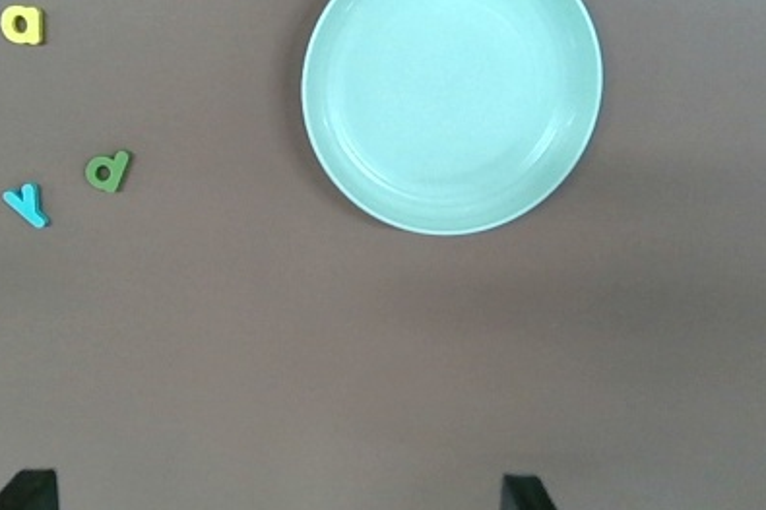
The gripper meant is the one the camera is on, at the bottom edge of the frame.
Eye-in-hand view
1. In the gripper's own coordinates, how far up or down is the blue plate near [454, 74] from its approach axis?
You'd move 11.6 centimeters up.
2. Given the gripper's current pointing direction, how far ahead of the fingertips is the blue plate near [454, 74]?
Close to 36.3 centimeters.
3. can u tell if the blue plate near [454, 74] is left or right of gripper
Confirmed: right.
